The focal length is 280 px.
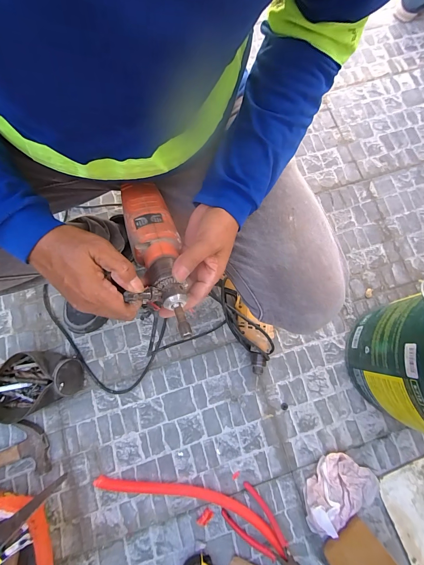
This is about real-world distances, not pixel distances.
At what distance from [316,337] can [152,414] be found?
16.58 inches

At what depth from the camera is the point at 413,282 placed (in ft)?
2.317

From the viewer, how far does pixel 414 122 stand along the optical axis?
0.812 m

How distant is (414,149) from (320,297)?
2.391ft

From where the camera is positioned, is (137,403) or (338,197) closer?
(137,403)

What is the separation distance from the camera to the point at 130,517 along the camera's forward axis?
1.882 feet

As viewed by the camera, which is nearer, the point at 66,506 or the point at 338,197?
the point at 66,506

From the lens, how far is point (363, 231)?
2.392 feet

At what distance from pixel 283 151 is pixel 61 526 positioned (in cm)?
80.4

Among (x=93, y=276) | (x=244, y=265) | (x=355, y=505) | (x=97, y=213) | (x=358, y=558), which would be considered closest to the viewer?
(x=93, y=276)

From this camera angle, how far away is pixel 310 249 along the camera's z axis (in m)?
0.361

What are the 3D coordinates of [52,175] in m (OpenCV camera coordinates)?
(-0.205, -0.138, 0.354)

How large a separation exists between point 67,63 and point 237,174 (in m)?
0.192

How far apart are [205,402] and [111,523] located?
0.303m

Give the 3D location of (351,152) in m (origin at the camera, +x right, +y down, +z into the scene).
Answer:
(0.398, -0.369, 0.783)

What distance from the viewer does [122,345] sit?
0.649 meters

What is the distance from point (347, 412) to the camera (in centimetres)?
63.1

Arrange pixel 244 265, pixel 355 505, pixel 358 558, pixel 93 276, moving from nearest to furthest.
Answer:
pixel 93 276 < pixel 244 265 < pixel 358 558 < pixel 355 505

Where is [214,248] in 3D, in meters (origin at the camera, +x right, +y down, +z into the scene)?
(0.003, -0.037, 0.300)

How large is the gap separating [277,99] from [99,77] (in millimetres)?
193

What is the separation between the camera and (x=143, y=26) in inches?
6.25

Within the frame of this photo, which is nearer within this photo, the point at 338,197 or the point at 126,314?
the point at 126,314

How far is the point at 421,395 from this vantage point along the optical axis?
0.401 metres
